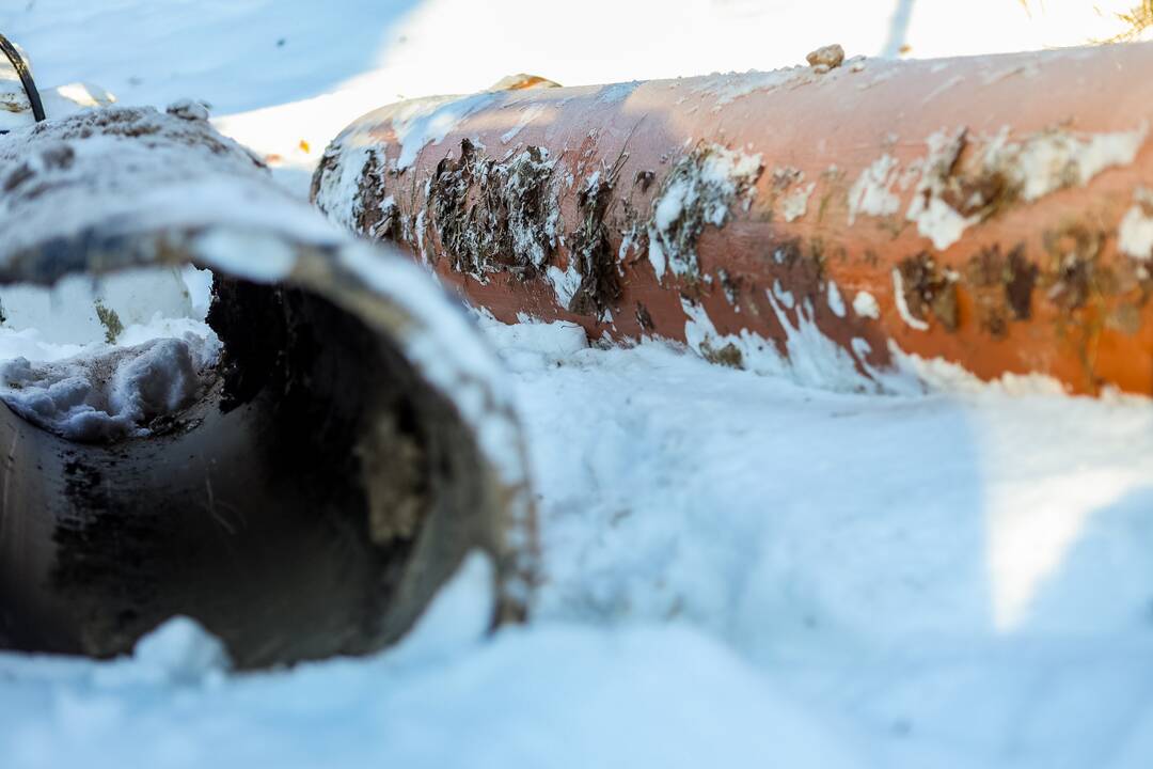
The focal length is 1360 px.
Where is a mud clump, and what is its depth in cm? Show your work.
Pixel: (595, 246)
Edges: (591, 314), (599, 171)
Apparent size = √((599 − 591)² + (314 − 171)²) = 143 px
True size ≈ 15.8 cm
Distance = focal length × true size ÷ apparent size = 1360 × 15.8 ÷ 143 = 150.3 cm
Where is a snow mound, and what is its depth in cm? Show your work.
Pixel: (183, 652)
Edges: (136, 646), (231, 661)
Apparent size = √((231 − 136)² + (661 − 646)²) = 96 px
True size ≈ 7.1 cm
Distance = focal length × true size ÷ apparent size = 1360 × 7.1 ÷ 96 = 100.6 cm
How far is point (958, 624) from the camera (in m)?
0.980
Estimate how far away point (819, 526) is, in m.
1.067
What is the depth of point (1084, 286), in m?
1.061
